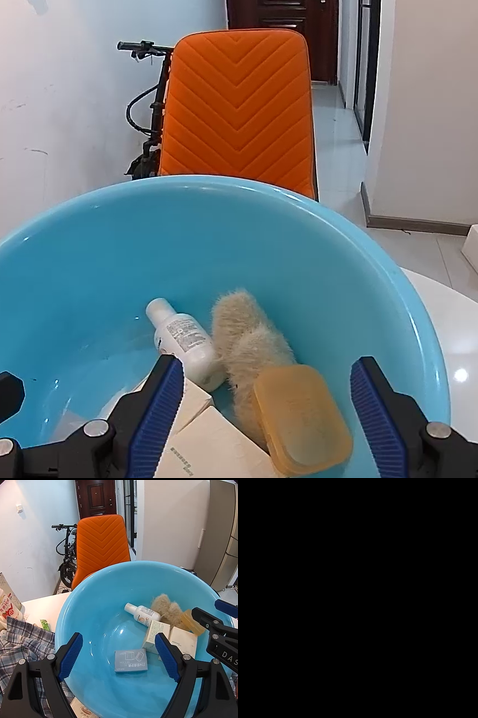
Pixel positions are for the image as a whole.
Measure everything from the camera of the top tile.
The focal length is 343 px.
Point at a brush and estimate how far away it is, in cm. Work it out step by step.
Pixel: (249, 342)
Opposite edges: (225, 376), (294, 356)
Size in pixels = sqrt((294 - 225)^2 + (376 - 356)^2) = 72 px
Physical size: about 4.5 cm
Depth = focal length * physical size / size in pixels = 343 * 4.5 / 72 = 21.4 cm
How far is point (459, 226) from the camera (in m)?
1.453
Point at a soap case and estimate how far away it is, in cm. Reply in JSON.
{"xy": [301, 427], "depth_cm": 15.7}
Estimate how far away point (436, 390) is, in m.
0.119
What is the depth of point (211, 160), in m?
0.875
